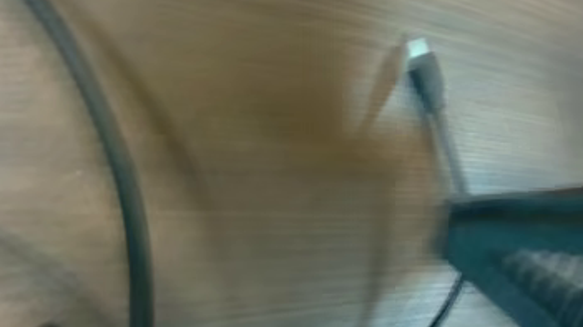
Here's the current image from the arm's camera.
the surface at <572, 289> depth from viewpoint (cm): 15.8
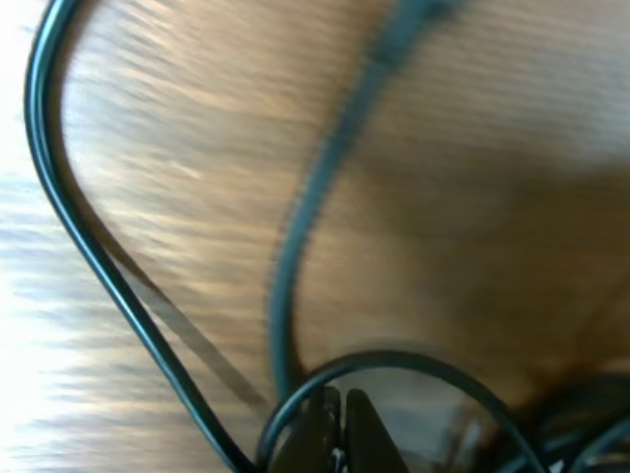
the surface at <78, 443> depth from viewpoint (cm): 9.8
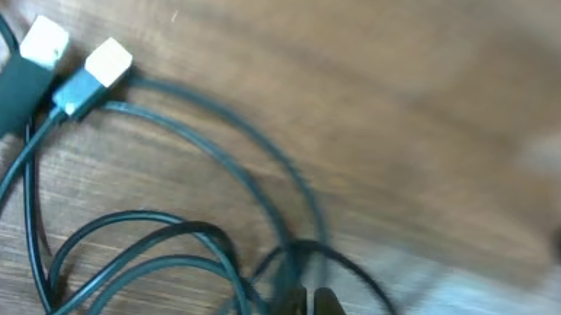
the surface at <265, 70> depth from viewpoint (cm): 17.8
